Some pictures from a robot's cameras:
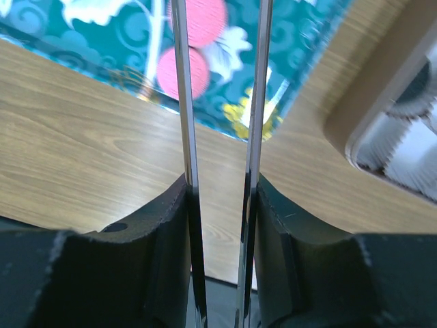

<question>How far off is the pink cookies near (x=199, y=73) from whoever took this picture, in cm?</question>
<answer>22.4</answer>
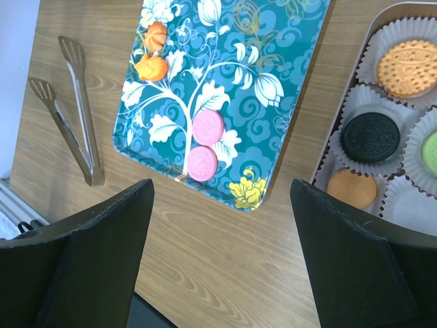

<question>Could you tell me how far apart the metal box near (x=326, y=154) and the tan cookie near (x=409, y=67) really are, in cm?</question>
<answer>9.9</answer>
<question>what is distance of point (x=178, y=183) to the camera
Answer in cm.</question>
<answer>36.8</answer>
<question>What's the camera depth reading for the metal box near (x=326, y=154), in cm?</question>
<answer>25.7</answer>
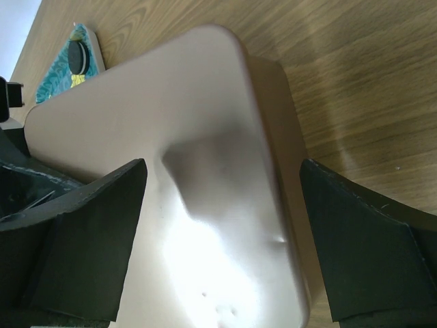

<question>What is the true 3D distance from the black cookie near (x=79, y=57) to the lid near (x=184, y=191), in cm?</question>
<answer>34.6</answer>
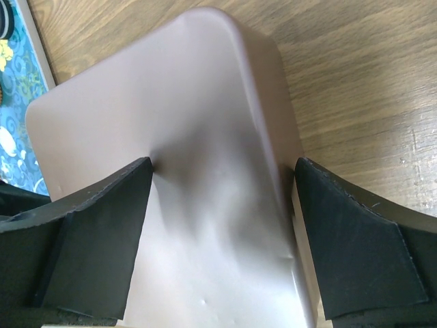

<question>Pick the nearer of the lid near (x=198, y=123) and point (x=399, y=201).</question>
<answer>lid near (x=198, y=123)</answer>
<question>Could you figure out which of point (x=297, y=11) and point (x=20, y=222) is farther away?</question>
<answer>point (x=297, y=11)</answer>
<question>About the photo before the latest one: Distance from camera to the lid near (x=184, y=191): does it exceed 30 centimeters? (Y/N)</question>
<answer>N</answer>
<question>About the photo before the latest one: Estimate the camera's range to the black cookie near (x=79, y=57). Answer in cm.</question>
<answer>38.8</answer>
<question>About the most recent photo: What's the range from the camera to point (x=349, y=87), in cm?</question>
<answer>16.5</answer>
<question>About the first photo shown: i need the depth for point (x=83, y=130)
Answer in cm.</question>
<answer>25.4</answer>
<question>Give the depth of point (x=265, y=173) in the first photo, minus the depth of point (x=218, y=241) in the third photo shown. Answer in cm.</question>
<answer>13.3</answer>
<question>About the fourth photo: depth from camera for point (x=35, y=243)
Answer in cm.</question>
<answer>6.3</answer>
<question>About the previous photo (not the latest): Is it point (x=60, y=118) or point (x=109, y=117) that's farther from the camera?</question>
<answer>point (x=60, y=118)</answer>
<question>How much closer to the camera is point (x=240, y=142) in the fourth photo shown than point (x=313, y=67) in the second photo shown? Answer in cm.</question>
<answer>15.6</answer>
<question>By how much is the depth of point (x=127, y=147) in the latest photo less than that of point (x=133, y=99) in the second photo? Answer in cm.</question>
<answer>25.4</answer>
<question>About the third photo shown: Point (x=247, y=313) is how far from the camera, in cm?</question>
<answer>15.3</answer>
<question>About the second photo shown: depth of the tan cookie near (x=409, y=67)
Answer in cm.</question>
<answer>22.5</answer>
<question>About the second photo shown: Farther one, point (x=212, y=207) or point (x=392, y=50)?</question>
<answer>point (x=212, y=207)</answer>
